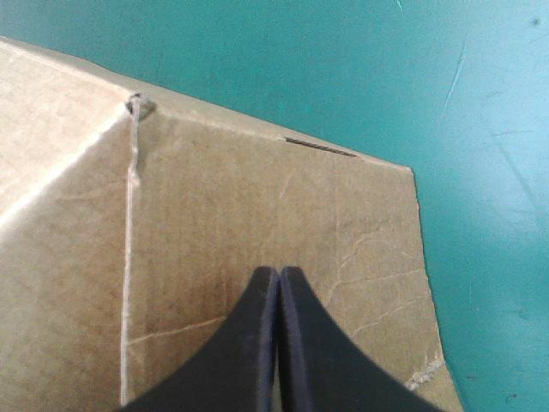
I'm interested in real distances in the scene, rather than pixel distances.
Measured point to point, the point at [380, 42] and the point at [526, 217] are 0.128m apart.
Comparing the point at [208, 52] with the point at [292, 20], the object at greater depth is the point at [208, 52].
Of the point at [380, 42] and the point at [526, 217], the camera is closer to the point at [526, 217].
